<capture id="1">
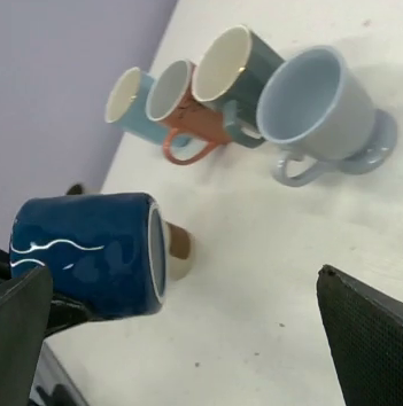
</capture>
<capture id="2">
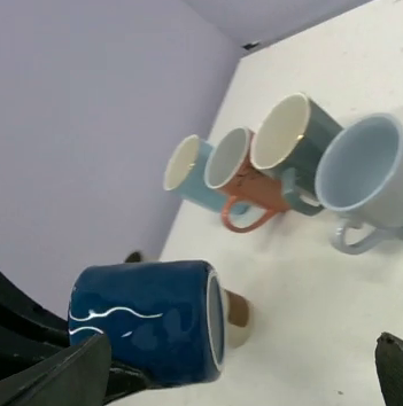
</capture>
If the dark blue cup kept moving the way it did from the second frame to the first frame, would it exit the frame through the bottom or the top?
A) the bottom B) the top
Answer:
B) the top
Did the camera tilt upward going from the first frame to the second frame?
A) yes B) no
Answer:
A) yes
